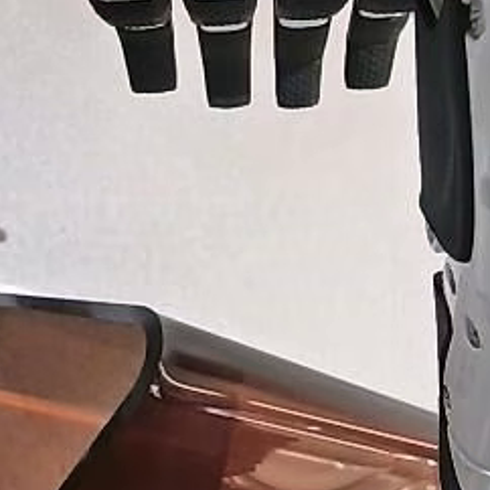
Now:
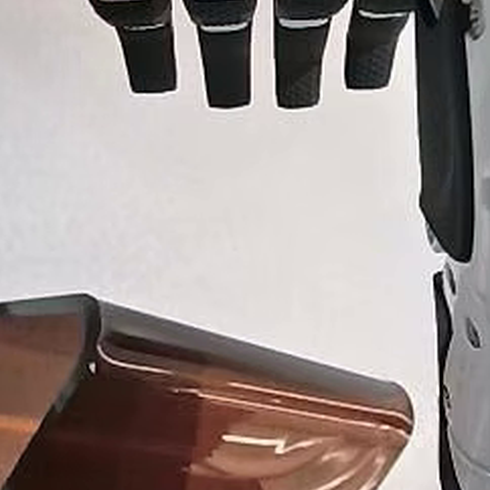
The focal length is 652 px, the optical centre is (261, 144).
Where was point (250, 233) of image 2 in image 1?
[300, 230]
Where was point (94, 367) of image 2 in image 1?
[158, 389]
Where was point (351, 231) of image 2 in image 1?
[403, 235]
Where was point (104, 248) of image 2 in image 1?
[154, 235]
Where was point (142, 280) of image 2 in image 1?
[190, 271]
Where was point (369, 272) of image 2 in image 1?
[419, 278]
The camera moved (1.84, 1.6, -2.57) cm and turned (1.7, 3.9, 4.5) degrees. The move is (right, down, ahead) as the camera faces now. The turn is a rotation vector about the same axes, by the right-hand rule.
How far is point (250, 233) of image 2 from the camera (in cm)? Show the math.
Same point in image 1: (300, 230)
Lens distortion: small
Corrected for the turn = (300, 230) rotated by (-1.7, -3.9, -4.5) degrees = (263, 248)
Parallax in y = 248 - 233 = 15 px
Pixels from centre = 248 - 144 = 104 px
Depth = (focal length * move down - pixels from centre * move ahead) / parallax = (652 * 1.6 - 104 * (-2.57)) / 15 = (1043.2 - (-267.28)) / 15 = 1310.48 / 15 = 87.4 cm
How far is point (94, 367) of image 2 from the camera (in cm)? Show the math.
Same point in image 1: (158, 389)
Lens distortion: small
Corrected for the turn = (158, 389) rotated by (-1.7, -3.9, -4.5) degrees = (131, 424)
Parallax in y = 424 - 367 = 57 px
Pixels from centre = 424 - 144 = 280 px
Depth = (focal length * move down - pixels from centre * move ahead) / parallax = (652 * 1.6 - 280 * (-2.57)) / 57 = (1043.2 - (-719.6)) / 57 = 1762.8 / 57 = 30.9 cm
